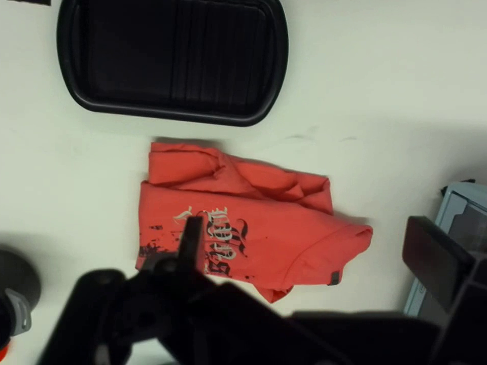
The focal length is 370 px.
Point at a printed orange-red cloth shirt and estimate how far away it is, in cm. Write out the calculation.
Pixel: (279, 244)
Edges: (140, 199), (356, 254)
Apparent size = sqrt((356 - 140)^2 + (254 - 199)^2) = 223 px
Physical size: about 29.5 cm
Distance = focal length * physical size / apparent size = 370 * 29.5 / 223 = 48.9 cm
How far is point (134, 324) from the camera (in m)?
0.113
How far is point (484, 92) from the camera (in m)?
0.468
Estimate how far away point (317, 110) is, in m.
0.471
